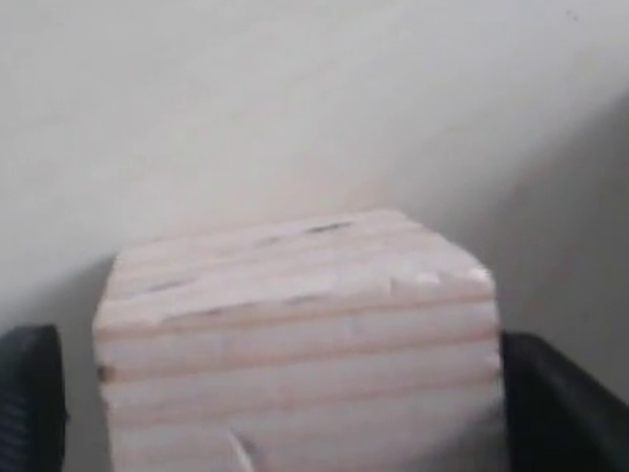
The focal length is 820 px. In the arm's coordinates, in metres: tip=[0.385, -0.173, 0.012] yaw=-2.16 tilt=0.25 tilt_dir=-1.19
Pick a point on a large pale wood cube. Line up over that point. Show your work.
Large pale wood cube: pixel (302, 371)
Where the gripper would land: (286, 390)
Offset right in the picture ≈ 0.000 m
Offset up in the picture ≈ 0.009 m
Picture right, in the arm's axes = (cos(yaw), sin(yaw)) = (cos(-2.16), sin(-2.16)) = (-0.556, -0.831)
Picture up, in the arm's axes = (-sin(yaw), cos(yaw)) = (0.831, -0.556)
Move = offset right × picture right + offset up × picture up = 0.000 × (-0.556, -0.831) + 0.009 × (0.831, -0.556) = (0.007, -0.005) m
Goal = tip + move = (0.385, -0.173) + (0.007, -0.005) = (0.392, -0.178) m
Length of the move = √(0.007² + (-0.005)²) = 0.009 m
Lined up to begin with (within 0.02 m)? 0.009 < 0.02, so yes
